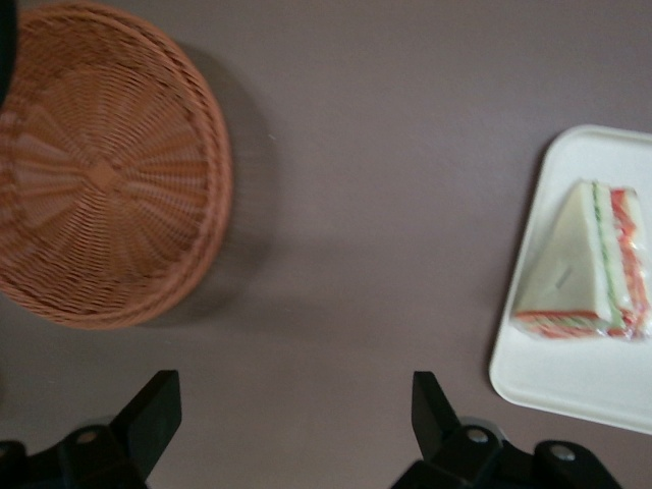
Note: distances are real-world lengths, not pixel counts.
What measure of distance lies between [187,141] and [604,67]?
0.380m

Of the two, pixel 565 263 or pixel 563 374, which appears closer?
pixel 565 263

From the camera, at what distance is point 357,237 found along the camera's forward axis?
38.7cm

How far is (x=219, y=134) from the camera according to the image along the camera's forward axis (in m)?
0.334

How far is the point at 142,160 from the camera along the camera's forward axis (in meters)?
0.386

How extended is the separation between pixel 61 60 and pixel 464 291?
445 millimetres

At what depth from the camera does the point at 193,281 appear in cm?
35.2

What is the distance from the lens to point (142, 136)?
1.258 feet

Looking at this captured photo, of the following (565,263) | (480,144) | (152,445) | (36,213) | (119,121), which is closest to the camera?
(152,445)

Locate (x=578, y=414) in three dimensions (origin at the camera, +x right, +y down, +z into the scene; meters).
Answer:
(0.240, 0.158, 0.378)

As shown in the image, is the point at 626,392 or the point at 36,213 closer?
the point at 626,392

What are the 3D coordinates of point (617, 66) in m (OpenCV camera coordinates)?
(0.249, -0.158, 0.339)

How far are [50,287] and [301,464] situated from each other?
1.054 ft

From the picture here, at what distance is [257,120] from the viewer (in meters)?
0.383

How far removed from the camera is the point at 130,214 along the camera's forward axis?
39.9 cm

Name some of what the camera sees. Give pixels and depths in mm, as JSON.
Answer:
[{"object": "basket", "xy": [103, 164], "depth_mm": 393}, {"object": "sandwich", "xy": [581, 269], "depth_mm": 312}, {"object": "tray", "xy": [571, 382], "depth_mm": 379}]

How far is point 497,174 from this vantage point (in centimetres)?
36.3

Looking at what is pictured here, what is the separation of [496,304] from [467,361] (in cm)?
6.4
